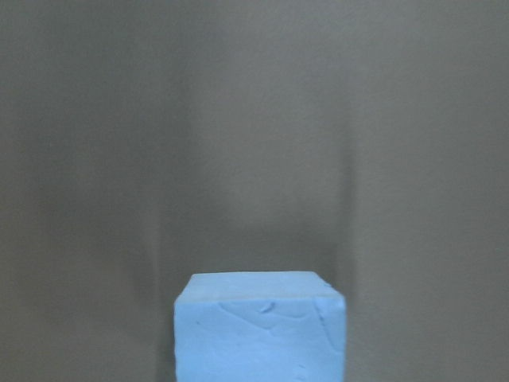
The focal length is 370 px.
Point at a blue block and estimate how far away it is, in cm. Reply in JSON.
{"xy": [250, 326], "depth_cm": 13.4}
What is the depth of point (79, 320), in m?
0.189
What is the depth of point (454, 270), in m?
0.196
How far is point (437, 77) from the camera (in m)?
0.198
